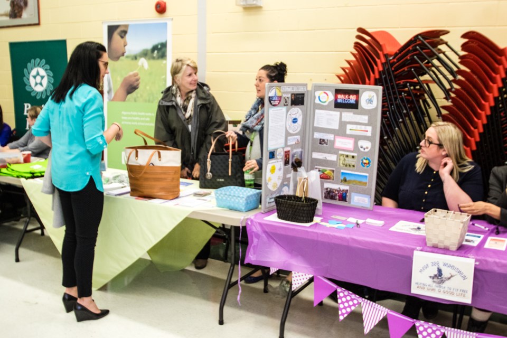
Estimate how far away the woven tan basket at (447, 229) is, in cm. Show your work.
Edges: (423, 218), (470, 218)
True size: about 20.8 cm
Apparent size = 470 - 423 = 47 px
Focal length: about 490 px
Distance = focal length * true size / apparent size = 490 * 20.8 / 47 = 216.9 cm
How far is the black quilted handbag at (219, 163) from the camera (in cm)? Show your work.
Edges: (219, 130), (219, 188)
True size: about 36.8 cm
Apparent size = 188 - 130 = 58 px
Distance = focal length * true size / apparent size = 490 * 36.8 / 58 = 310.9 cm
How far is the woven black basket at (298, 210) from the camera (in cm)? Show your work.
Edges: (274, 199), (317, 205)
True size: about 22.7 cm
Apparent size = sqrt((317 - 274)^2 + (205 - 199)^2) = 43 px
Distance = focal length * true size / apparent size = 490 * 22.7 / 43 = 258.7 cm
